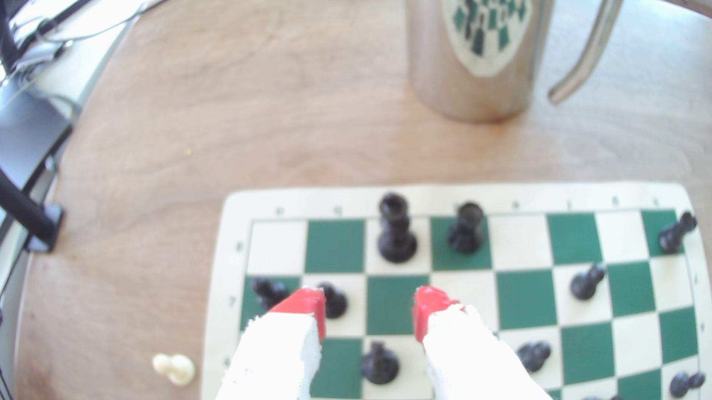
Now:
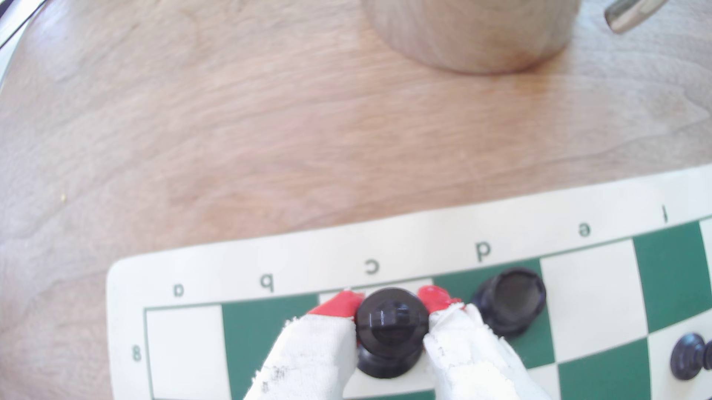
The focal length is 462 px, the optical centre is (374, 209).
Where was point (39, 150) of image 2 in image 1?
[162, 119]
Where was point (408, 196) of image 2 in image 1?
[421, 177]
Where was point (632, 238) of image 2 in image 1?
[545, 214]
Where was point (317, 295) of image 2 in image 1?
[366, 220]
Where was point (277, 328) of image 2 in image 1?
[340, 234]
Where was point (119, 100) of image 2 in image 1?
[241, 100]
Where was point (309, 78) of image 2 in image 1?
[373, 111]
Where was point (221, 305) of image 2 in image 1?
[308, 220]
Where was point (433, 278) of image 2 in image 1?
[429, 217]
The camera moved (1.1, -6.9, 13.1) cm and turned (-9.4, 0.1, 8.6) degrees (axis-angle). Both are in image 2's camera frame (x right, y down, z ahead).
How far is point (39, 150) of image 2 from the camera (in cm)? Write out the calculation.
Match in image 1: (162, 119)
Lens distortion: too large to triangulate
Depth: about 20.6 cm
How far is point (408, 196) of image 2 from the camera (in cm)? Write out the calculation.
Match in image 1: (421, 177)
Lens distortion: small
Corrected for the turn = (421, 177) rotated by (9.4, -0.1, -8.6) degrees = (410, 93)
Disparity in y = 93 - 196 = -103 px
Pixels from centre = 93 - 209 = -116 px
Depth = (focal length * move down - pixels from centre * move ahead) / disparity = (462 * (-6.9) - (-116) * 13.1) / (-103) = (-3187.8 - (-1519.6)) / (-103) = -1668.2 / (-103) = 16.2 cm
